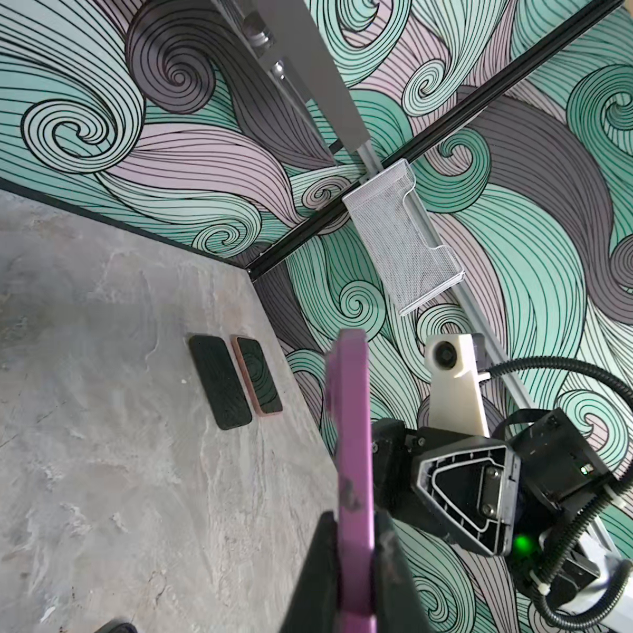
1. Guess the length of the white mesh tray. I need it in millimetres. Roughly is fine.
272 millimetres
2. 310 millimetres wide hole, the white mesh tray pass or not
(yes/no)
Yes
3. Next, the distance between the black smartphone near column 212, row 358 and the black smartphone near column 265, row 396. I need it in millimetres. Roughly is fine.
123 millimetres
